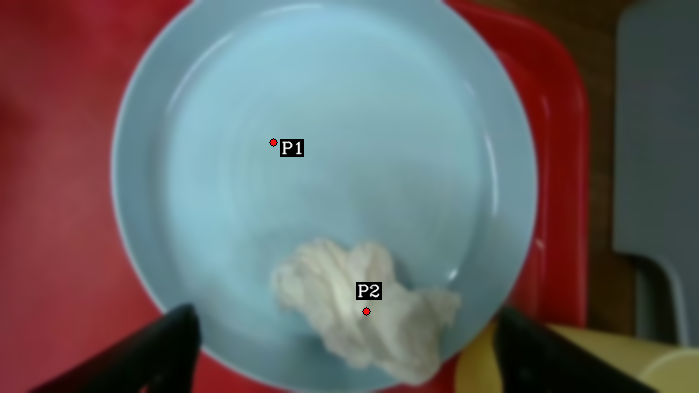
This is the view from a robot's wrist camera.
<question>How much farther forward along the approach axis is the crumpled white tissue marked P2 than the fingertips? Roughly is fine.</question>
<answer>Around 3 cm.</answer>
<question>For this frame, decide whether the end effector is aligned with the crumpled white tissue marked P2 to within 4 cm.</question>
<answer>Yes.</answer>
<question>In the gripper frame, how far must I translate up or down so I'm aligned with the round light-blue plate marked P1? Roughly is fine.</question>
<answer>Up by 2 cm.</answer>
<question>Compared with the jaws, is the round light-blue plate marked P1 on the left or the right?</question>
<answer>Left.</answer>
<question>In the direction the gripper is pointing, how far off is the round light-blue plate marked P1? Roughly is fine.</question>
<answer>Around 9 cm.</answer>
